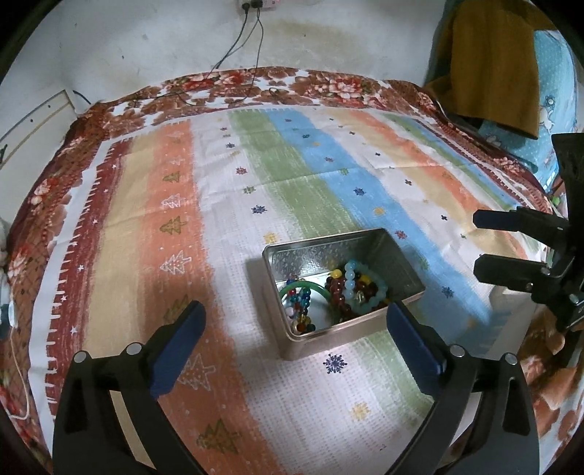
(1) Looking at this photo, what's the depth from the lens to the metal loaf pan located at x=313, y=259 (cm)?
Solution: 24.6 centimetres
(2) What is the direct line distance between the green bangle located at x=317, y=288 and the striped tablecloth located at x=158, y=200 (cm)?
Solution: 30.1 centimetres
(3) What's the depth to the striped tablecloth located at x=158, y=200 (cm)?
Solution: 33.0 centimetres
